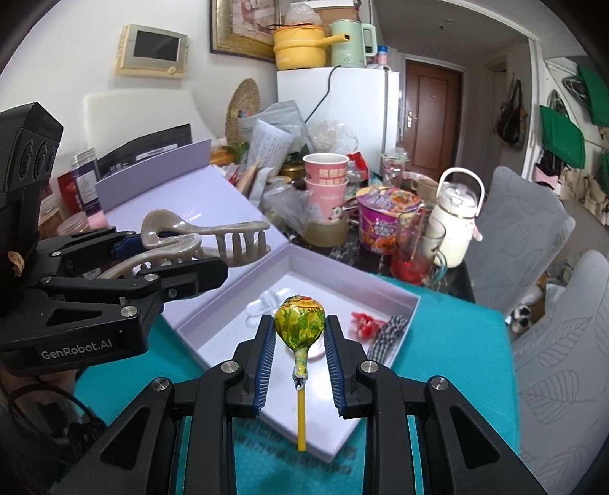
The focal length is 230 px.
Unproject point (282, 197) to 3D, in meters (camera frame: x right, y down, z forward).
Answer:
(-0.028, -0.102, 0.378)

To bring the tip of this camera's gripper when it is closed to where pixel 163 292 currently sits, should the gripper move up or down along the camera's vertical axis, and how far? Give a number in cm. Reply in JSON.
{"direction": "up", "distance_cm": 2.1}

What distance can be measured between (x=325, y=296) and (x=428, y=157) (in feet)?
12.35

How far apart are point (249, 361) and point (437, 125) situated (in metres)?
3.99

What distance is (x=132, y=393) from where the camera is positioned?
21.9 centimetres

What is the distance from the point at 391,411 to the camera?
0.05 meters

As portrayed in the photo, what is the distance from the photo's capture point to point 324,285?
1.225 ft

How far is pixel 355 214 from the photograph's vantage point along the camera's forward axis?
55.5 cm

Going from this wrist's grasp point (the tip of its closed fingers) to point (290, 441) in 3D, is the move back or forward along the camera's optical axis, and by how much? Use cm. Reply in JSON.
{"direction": "forward", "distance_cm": 6.4}

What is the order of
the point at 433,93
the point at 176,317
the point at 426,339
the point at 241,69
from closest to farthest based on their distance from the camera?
the point at 176,317, the point at 426,339, the point at 241,69, the point at 433,93

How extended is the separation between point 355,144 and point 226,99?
481 millimetres

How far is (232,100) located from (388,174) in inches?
20.34

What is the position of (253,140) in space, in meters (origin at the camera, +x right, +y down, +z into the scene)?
(-0.118, -0.304, 0.537)

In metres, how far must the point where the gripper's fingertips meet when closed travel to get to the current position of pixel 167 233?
0.11

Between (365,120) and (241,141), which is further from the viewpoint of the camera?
(365,120)

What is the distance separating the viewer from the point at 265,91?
85.3cm

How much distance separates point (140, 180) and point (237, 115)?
391mm

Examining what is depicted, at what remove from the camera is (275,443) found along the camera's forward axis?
191mm

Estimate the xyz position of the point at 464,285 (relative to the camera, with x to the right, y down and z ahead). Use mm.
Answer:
(326, 50, 380)

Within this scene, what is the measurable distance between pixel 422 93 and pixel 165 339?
13.154 ft

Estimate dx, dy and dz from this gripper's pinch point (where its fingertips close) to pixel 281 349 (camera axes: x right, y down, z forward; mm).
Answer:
(-24, 80, 159)

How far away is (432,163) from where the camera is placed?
3079mm

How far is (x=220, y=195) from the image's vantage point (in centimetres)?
37.3

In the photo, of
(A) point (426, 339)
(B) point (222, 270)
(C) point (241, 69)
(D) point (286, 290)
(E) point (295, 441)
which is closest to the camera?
(B) point (222, 270)

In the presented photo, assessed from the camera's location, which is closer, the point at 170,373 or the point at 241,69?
the point at 170,373

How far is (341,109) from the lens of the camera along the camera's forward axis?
78.6 cm

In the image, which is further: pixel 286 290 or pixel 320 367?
pixel 286 290
